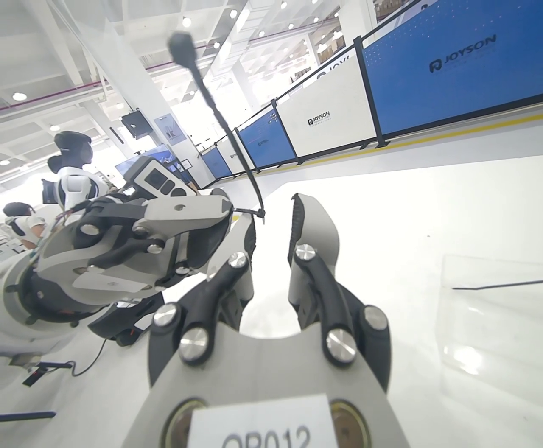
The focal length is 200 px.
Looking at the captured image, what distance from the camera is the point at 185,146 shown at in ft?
15.304

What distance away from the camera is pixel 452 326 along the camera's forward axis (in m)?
0.185

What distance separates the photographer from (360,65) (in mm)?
1890

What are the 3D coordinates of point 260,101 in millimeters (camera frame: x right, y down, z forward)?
(-423, -3709, 6189)

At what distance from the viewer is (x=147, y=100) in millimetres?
4280

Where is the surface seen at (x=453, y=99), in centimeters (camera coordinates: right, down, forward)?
(154.0, -100.1, 164.0)

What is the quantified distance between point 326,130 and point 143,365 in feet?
9.834

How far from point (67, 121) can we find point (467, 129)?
7630 mm

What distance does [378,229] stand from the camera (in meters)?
0.336

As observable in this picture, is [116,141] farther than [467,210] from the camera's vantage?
Yes

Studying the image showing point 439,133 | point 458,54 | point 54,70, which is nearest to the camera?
point 458,54

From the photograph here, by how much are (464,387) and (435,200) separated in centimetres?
27.0

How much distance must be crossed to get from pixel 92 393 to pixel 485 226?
2351mm

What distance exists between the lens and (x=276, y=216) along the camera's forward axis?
1.903 ft

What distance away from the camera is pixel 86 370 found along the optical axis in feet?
5.278

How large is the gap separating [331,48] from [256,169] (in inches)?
208.53

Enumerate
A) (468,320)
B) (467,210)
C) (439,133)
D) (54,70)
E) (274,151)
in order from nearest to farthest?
(468,320), (467,210), (439,133), (274,151), (54,70)

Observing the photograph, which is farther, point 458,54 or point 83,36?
point 83,36

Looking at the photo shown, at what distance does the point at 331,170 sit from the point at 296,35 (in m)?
6.343

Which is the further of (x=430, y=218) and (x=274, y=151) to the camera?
(x=274, y=151)

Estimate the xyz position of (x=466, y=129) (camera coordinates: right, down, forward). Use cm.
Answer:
(163.1, -73.3, 162.3)

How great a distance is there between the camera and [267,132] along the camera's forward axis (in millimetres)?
3168

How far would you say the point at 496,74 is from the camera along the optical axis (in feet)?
4.607
